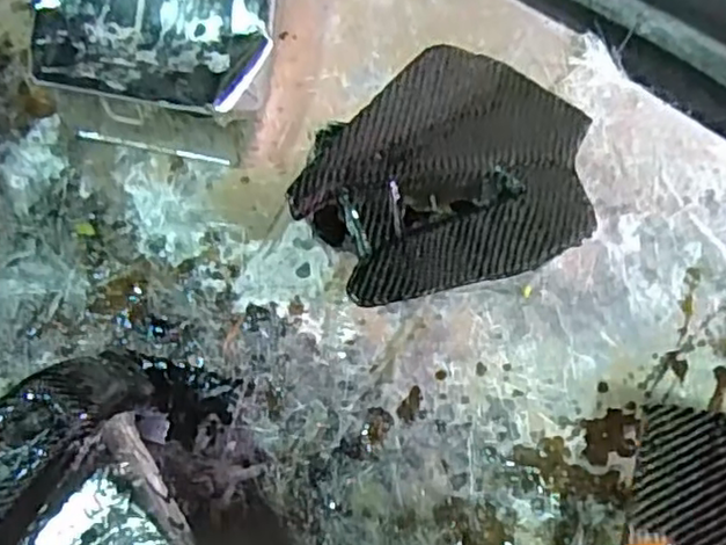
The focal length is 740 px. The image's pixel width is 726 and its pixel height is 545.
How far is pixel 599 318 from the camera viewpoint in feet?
2.005

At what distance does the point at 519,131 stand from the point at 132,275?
13.10 inches

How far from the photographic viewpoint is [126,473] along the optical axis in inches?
16.35

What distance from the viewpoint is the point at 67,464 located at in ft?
1.310

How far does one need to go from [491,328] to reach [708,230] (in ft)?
0.624

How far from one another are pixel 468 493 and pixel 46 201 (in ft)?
1.415

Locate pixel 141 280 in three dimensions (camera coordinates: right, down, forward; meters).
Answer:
(-0.188, 0.010, 0.626)

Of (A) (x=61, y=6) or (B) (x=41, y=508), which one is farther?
(A) (x=61, y=6)

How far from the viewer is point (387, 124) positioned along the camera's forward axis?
1.626ft

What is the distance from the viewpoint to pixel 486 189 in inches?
19.68

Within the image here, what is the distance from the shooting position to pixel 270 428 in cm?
58.6

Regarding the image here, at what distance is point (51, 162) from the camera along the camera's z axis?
0.656 meters

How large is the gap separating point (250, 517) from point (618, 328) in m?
0.334

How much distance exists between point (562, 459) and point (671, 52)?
849mm

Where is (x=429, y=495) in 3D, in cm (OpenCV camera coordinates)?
(5.2, 17.9, 57.0)

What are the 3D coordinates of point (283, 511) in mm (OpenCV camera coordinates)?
(-64, 192, 565)

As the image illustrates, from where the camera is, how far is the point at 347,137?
0.486 m

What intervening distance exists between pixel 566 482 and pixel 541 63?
1.149 feet

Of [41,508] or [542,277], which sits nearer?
[41,508]

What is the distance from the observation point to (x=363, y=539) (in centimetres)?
55.7
